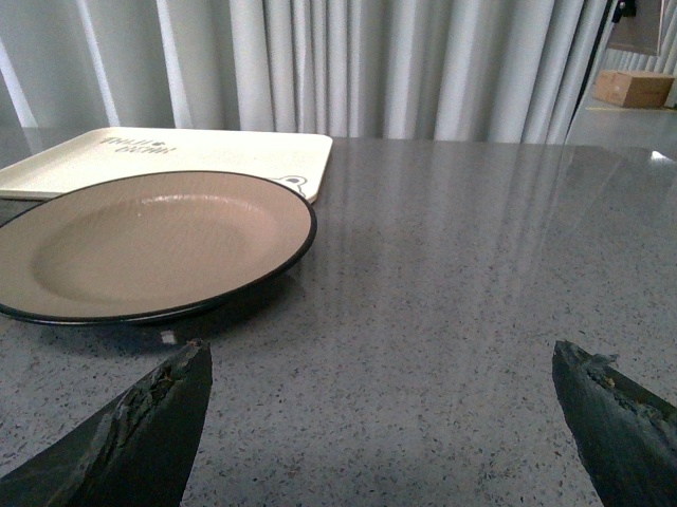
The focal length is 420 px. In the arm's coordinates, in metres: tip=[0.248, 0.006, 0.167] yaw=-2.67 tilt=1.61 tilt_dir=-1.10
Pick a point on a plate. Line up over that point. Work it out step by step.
Plate: at (149, 247)
Spot straight below the gripper: below the image
Offset right in the image ~ -0.159 m
Offset up in the image ~ 0.218 m
Image right, in the arm's axes = (cos(yaw), sin(yaw)) = (cos(-2.67), sin(-2.67)) = (-0.891, -0.454)
Image up, in the arm's axes = (-sin(yaw), cos(yaw)) = (0.454, -0.891)
Move = offset right * image right + offset up * image up = -0.159 * (-0.891, -0.454) + 0.218 * (0.454, -0.891) = (0.241, -0.122) m
Target = tip + move = (0.248, 0.006) + (0.241, -0.122) = (0.489, -0.116) m
Distance to move = sqrt(0.241**2 + (-0.122)**2) = 0.270 m
Lined up already (within 0.02 m)? 0.270 >= 0.02, so no
